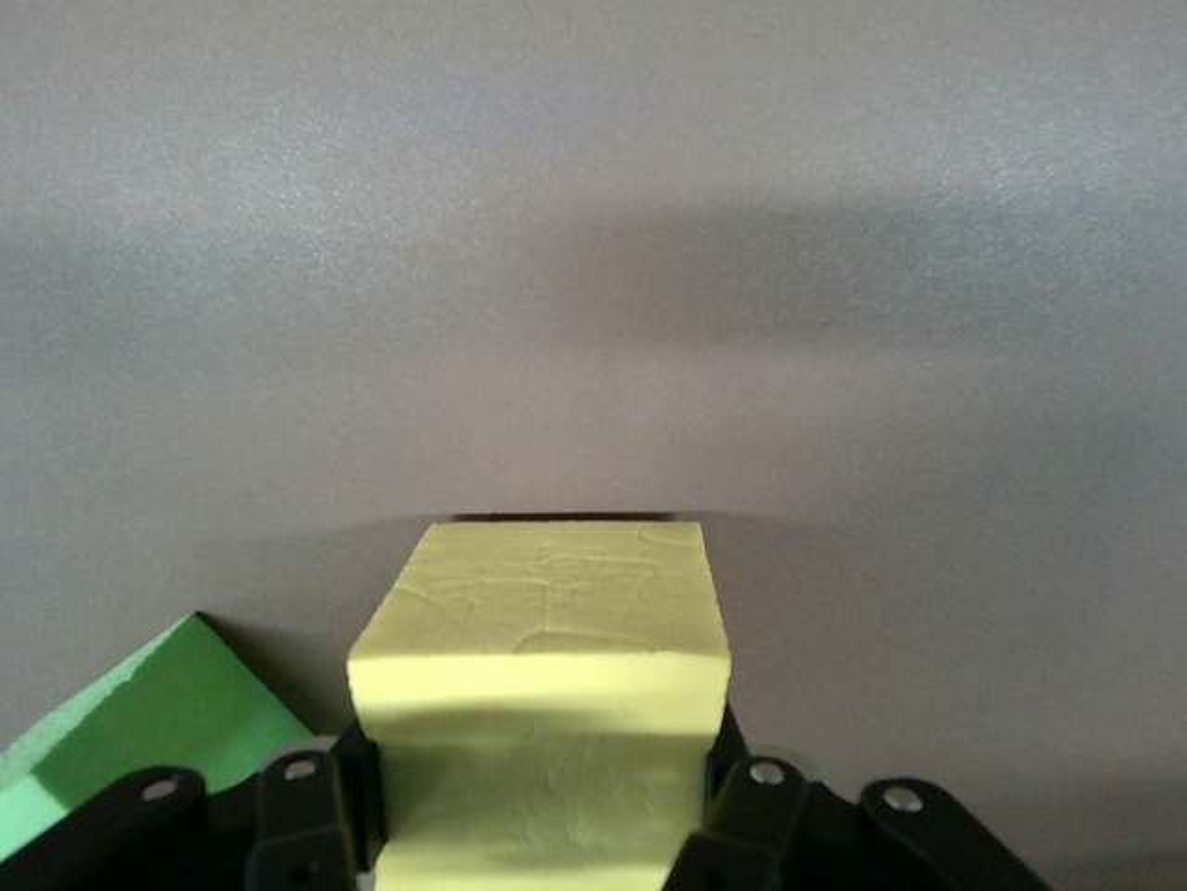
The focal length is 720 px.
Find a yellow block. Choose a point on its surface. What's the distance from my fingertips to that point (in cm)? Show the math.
Where the fingertips would meet: pixel (554, 725), depth ≈ 16.4 cm
Yellow block: pixel (538, 669), depth ≈ 11.4 cm
Forward = object depth − fingertip depth = 11.4 − 16.4 = -5.0 cm
Right of the fingertips ≈ 0.1 cm
Down from the fingertips ≈ -2.8 cm
Distance = √(forward² + right² + down²) = √((-5.0)² + 0.1² + (-2.8)²) = 5.7 cm
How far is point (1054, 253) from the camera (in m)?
0.16
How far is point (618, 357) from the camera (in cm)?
17.0
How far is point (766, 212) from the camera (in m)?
0.16
